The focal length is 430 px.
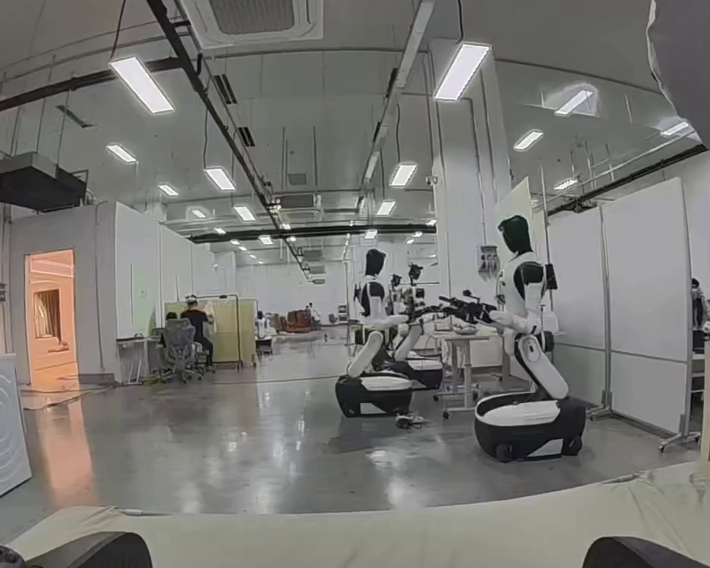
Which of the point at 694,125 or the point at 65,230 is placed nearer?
the point at 694,125

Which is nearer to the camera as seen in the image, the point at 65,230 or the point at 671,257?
the point at 671,257

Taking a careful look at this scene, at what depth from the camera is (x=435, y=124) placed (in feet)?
21.563

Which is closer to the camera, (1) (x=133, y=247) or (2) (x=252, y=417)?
(2) (x=252, y=417)

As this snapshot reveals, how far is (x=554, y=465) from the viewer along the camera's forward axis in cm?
232.8

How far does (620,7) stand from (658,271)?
464.9 centimetres

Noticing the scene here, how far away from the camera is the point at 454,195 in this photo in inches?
254.14

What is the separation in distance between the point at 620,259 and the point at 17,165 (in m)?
7.529

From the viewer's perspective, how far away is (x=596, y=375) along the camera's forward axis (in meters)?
3.449

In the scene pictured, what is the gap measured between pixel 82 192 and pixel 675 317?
832.4 cm

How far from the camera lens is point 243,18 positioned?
2.972 metres

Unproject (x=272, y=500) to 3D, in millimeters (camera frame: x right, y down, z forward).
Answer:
(-462, 1182, 2158)

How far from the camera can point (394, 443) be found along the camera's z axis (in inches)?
122.58

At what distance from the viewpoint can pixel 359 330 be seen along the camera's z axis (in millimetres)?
4320

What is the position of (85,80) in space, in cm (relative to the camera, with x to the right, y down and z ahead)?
(-296.9, -234.8, 393.2)

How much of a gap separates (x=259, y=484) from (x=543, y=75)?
317.61 inches

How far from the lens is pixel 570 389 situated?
388.2cm

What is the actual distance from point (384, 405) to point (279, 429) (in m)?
0.996

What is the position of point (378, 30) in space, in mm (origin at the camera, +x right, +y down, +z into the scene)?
(329, -3901, 5964)

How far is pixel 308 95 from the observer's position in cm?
738.0

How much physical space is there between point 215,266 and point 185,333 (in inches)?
72.21

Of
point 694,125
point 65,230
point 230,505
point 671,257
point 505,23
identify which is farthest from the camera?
point 65,230

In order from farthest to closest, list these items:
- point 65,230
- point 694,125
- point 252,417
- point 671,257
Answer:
point 65,230
point 252,417
point 671,257
point 694,125
